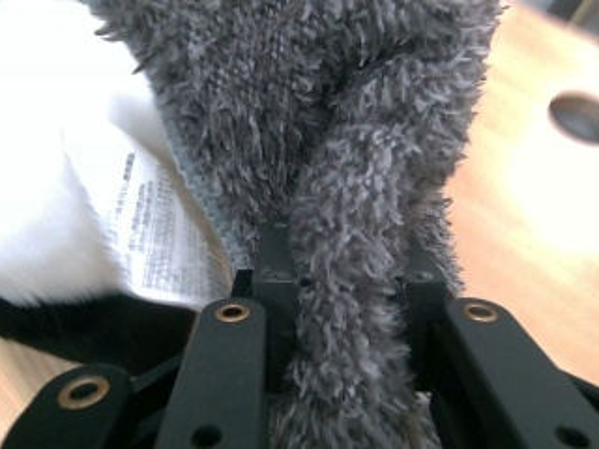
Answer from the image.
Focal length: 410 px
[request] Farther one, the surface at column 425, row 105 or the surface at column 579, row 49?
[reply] the surface at column 579, row 49
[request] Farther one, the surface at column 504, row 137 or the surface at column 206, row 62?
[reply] the surface at column 504, row 137
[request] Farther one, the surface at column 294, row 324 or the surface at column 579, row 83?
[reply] the surface at column 579, row 83
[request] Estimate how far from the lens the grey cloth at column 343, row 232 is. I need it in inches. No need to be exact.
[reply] about 3 in
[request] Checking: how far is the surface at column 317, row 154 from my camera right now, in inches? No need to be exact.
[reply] about 3 in
